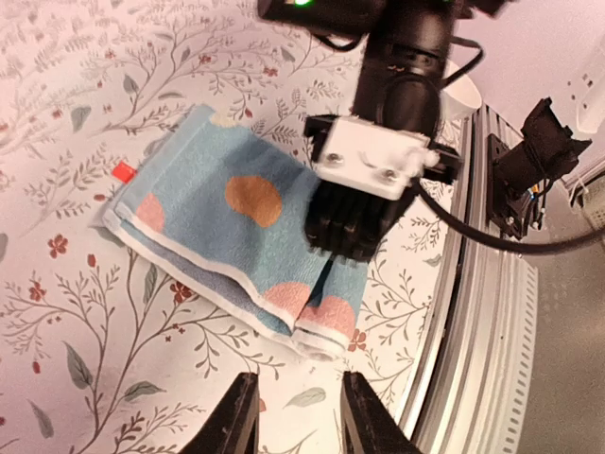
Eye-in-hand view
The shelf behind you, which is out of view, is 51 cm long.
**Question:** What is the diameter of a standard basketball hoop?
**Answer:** About 46 cm (18 inches)

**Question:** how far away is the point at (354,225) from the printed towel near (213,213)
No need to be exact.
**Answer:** About 13 cm, straight-line.

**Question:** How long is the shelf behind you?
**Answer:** 51 cm

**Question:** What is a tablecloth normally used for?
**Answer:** It is used to cover and protect a table.

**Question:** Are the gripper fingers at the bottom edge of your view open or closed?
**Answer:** They are open, with a gap between them.

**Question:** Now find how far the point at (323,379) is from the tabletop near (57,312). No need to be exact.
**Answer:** Just about 19 cm.

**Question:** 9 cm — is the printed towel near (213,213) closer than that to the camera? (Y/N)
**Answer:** N.

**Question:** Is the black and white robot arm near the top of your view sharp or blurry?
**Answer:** Somewhat blurry

